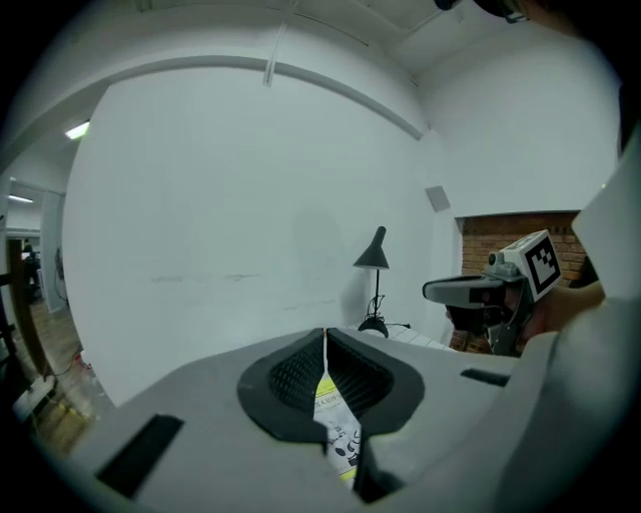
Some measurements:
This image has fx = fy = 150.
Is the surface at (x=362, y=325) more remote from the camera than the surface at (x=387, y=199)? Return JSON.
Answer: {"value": false}
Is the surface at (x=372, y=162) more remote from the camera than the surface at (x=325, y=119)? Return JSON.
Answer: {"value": true}
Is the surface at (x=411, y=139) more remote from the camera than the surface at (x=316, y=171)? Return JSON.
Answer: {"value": true}
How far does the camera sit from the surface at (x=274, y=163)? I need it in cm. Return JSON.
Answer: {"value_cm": 57}
